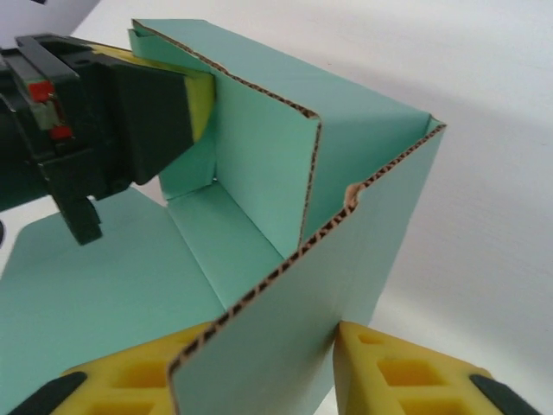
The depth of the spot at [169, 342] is 0.077 m.
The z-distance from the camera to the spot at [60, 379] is 0.062 m.
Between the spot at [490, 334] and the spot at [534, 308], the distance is 0.031 m.
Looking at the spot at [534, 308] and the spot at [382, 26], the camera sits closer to the spot at [534, 308].
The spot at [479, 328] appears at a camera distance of 0.213 m.
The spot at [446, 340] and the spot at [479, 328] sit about 0.022 m from each other.
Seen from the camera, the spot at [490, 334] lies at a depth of 0.210 m.
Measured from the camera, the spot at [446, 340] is 0.216 m away.
